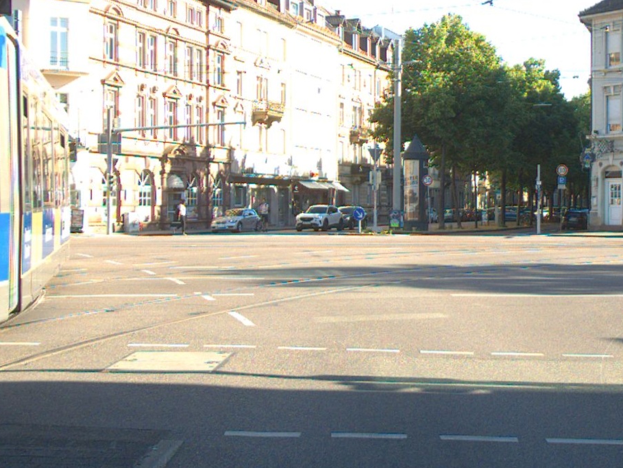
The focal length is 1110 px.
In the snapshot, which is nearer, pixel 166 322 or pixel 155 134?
pixel 166 322

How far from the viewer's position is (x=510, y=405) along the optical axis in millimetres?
8017

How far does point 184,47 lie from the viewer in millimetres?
70668

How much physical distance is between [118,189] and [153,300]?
48926mm

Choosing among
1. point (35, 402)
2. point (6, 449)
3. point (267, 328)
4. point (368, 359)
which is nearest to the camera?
point (6, 449)

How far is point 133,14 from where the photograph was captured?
64403mm

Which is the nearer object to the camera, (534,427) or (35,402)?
(534,427)

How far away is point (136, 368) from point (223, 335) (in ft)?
7.51

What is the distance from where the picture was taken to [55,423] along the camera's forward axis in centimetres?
730

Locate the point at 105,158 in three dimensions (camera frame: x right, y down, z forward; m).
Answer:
(-11.26, -3.98, 61.78)

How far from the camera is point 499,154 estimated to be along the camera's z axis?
74.0m

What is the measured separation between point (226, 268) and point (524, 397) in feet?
48.1

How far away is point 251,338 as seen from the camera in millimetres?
11563

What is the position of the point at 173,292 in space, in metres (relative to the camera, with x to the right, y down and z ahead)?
(-2.06, 0.83, 16.94)

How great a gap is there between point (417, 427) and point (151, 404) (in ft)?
6.24

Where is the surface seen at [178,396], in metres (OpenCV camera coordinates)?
(-0.96, 1.13, 8.25)

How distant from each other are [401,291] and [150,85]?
5189 centimetres

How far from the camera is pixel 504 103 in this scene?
68.6 metres

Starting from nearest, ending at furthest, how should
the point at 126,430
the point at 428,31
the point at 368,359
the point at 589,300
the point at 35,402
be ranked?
1. the point at 126,430
2. the point at 35,402
3. the point at 368,359
4. the point at 589,300
5. the point at 428,31

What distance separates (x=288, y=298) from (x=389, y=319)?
2764 millimetres

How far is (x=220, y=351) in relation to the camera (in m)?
10.5

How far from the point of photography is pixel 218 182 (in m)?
75.8

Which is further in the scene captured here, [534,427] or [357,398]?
[357,398]
